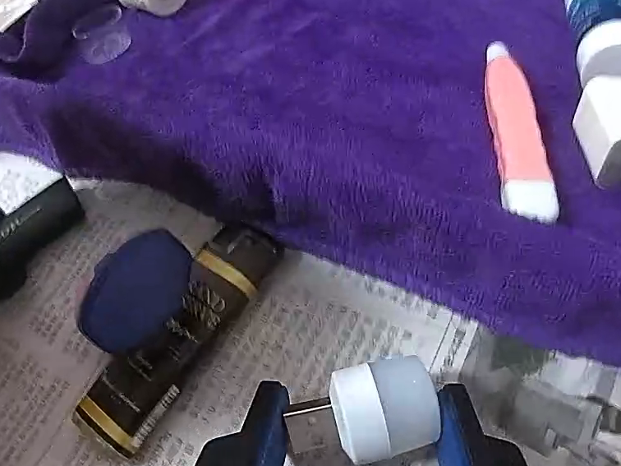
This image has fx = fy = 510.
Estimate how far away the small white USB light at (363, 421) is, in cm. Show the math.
Real size ≈ 2.2 cm
Edge pixels: (350, 367), (374, 462)
Apparent size = √((374 − 350)² + (462 − 367)²) = 98 px
Distance = focal length × real size / apparent size = 510 × 2.2 / 98 = 11.4 cm
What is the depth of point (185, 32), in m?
0.22
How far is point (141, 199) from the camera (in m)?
0.17
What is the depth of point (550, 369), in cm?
13.3
